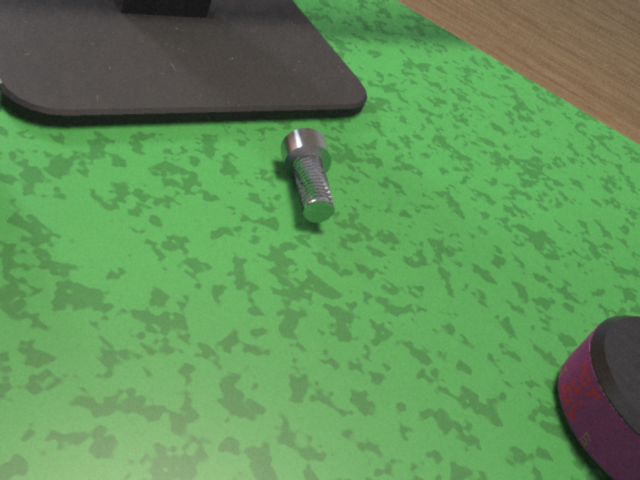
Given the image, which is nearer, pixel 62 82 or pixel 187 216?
pixel 187 216

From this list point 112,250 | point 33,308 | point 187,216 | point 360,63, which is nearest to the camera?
point 33,308

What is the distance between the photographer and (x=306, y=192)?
1.176ft

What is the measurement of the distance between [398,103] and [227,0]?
0.430 feet

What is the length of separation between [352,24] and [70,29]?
0.226 metres

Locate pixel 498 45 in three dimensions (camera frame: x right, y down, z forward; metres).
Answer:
(0.672, -0.733, 2.781)

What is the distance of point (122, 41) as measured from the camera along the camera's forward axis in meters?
0.406

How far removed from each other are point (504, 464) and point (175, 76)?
0.257 metres

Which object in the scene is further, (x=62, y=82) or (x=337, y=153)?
(x=337, y=153)

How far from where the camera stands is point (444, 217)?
0.412 meters

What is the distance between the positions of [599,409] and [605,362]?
2.0 cm

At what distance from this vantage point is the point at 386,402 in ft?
0.992

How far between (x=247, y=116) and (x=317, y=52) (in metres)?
0.096

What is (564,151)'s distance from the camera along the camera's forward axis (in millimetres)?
523

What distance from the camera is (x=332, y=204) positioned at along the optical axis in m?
0.354

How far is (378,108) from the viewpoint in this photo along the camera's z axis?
0.474m

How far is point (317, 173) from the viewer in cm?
36.6

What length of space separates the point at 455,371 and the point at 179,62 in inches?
8.87

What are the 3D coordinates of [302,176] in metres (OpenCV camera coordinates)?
(-0.009, -0.031, 0.365)

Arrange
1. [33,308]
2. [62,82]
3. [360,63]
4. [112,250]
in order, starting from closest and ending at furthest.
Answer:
1. [33,308]
2. [112,250]
3. [62,82]
4. [360,63]

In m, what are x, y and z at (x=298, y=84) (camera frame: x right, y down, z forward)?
(-0.013, -0.093, 0.440)

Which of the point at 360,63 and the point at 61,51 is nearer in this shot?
the point at 61,51

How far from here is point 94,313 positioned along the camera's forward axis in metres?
0.283
